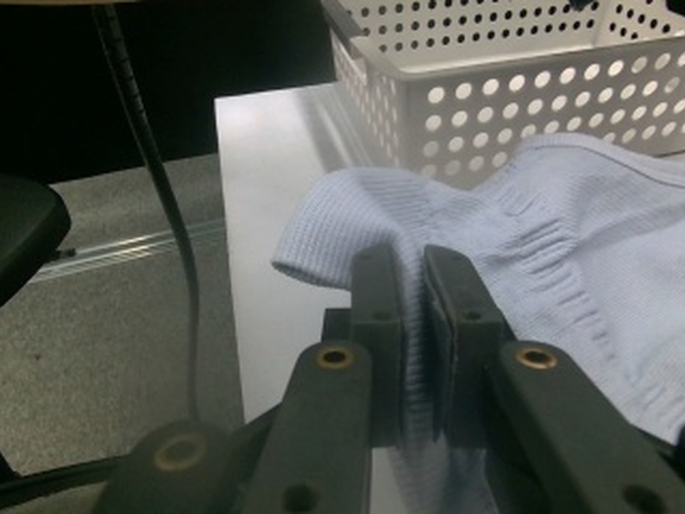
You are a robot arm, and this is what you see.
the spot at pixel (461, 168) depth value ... 269 mm
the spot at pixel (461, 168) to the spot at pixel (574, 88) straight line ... 73 mm
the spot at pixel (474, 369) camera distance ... 77 mm
